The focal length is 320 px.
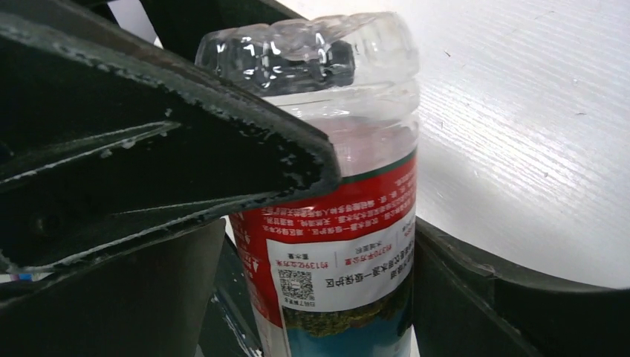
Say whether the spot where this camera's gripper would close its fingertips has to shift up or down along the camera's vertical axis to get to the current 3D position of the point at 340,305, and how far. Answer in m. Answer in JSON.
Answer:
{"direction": "down", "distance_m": 0.019}

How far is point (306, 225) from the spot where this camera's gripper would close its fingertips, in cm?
6.7

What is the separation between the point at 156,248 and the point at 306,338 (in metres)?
0.052

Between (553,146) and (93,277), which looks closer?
(93,277)

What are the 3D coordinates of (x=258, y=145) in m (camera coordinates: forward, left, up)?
(0.067, 0.011, 0.007)

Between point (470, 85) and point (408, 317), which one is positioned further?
point (470, 85)

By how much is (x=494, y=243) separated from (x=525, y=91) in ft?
0.381

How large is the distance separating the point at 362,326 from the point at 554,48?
0.251 m

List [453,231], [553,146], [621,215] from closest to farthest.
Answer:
[621,215] < [553,146] < [453,231]

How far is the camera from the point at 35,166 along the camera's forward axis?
0.067 m

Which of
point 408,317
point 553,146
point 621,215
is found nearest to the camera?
point 408,317

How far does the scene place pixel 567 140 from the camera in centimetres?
22.0

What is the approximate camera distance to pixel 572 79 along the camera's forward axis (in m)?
0.223

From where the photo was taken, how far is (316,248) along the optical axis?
85mm

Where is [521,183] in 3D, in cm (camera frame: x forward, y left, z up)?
(23.3, -15.3, -0.4)

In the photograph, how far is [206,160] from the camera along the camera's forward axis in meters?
0.068

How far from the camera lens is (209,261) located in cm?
13.4

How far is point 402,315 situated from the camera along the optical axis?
4.21 inches

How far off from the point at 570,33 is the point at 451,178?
13.0 centimetres

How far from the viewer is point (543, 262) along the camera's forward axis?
8.65 inches

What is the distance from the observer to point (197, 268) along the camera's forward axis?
12.1cm

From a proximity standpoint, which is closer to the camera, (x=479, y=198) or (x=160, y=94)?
(x=160, y=94)

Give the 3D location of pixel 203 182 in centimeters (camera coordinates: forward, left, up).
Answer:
(7.2, 2.4, -0.1)

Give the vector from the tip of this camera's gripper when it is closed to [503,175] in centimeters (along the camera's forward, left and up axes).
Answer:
(9.1, -14.7, 2.0)

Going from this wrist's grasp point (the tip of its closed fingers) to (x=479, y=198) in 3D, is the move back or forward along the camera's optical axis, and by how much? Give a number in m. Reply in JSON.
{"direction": "forward", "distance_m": 0.099}

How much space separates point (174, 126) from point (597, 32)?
28.5 centimetres

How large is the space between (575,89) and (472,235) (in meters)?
0.124
